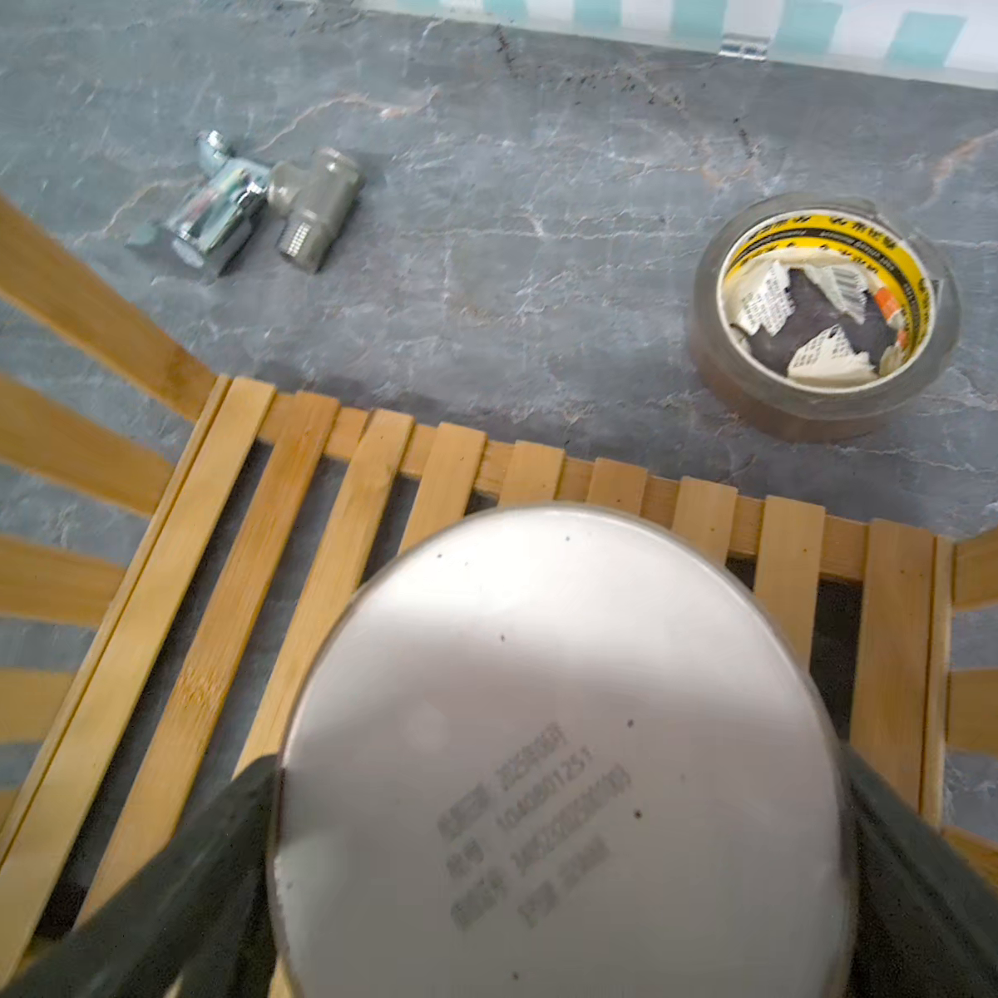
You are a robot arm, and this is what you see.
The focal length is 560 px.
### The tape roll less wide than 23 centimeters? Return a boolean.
True

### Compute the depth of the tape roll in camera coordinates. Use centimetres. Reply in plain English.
The picture puts the tape roll at a depth of 23.8 centimeters.

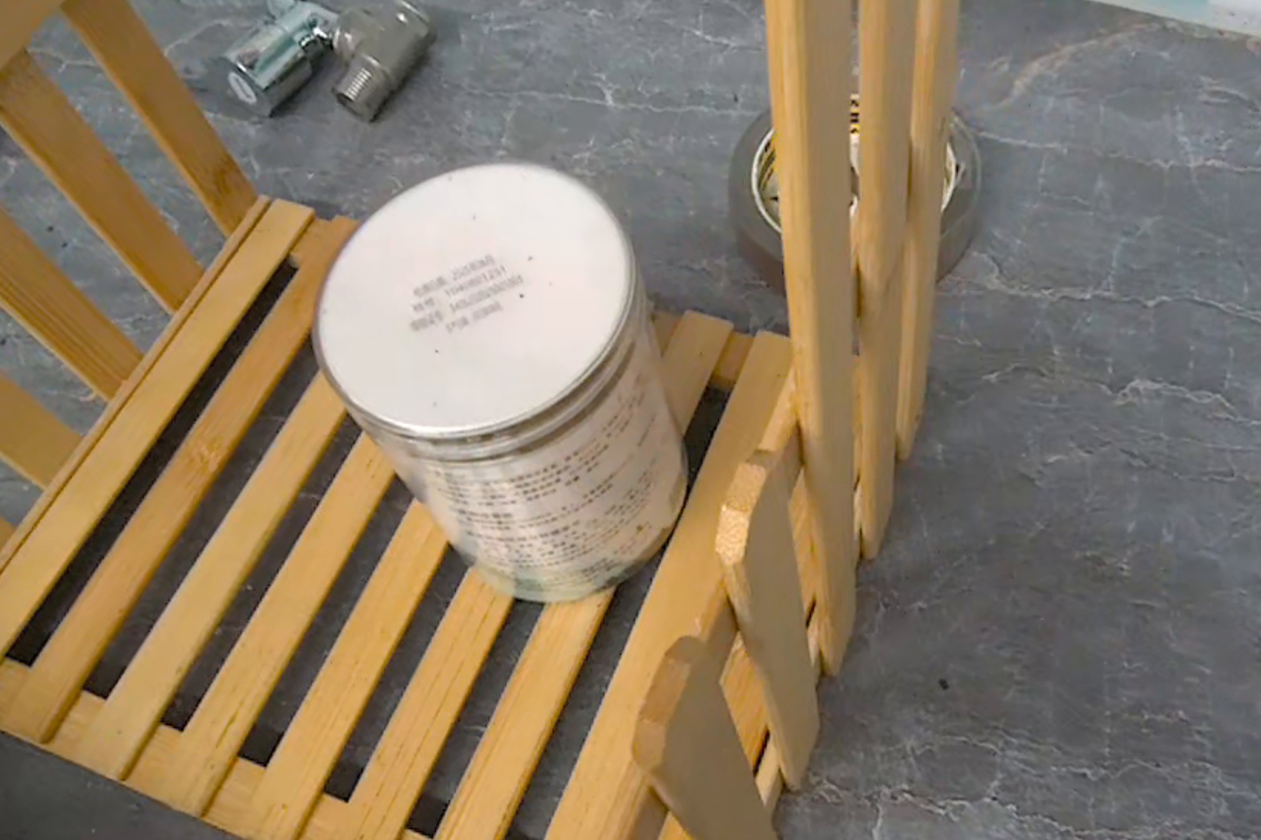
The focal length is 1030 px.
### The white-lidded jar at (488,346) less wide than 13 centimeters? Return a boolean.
True

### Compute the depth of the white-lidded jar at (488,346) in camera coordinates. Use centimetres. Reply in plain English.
The picture puts the white-lidded jar at (488,346) at a depth of 26.5 centimeters.

